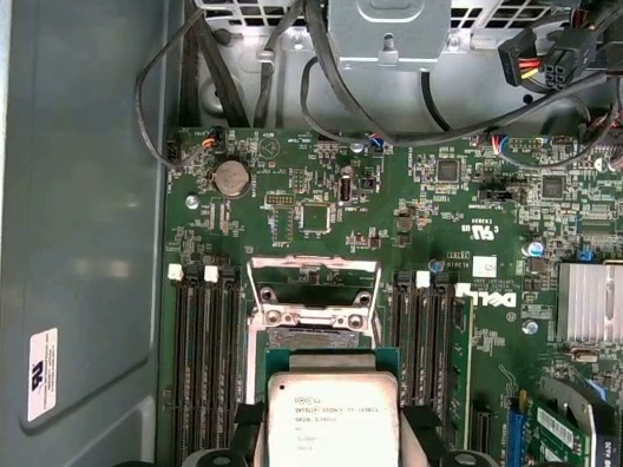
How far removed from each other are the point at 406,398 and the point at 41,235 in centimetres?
20.2

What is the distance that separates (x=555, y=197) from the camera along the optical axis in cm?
26.2

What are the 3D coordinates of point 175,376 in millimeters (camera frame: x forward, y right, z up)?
(267, -79, -83)

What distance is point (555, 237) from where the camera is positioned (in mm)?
263

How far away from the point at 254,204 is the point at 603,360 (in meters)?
0.214

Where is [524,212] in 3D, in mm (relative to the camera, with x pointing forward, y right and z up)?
(264, 119, 12)

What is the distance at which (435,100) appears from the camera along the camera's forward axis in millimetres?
280

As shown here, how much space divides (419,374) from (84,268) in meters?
0.183

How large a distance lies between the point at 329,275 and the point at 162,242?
0.101 m

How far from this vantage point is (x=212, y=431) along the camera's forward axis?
26.8 centimetres

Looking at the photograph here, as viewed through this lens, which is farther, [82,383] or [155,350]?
[155,350]

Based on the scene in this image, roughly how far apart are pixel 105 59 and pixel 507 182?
0.216 metres

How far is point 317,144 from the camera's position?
0.883 ft

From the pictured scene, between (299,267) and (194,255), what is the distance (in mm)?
62

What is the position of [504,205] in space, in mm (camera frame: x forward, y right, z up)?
(264, 108, 16)

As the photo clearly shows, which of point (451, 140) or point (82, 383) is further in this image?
point (451, 140)

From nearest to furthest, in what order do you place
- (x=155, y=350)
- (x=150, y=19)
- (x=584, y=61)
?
(x=584, y=61), (x=150, y=19), (x=155, y=350)

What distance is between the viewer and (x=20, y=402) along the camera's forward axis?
152 millimetres

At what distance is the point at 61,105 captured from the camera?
0.560 ft

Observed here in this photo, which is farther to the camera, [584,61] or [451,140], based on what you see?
[451,140]

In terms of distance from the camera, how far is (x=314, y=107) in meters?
0.284

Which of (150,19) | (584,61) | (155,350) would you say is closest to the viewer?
(584,61)

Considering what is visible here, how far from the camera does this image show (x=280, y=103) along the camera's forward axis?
0.286 m
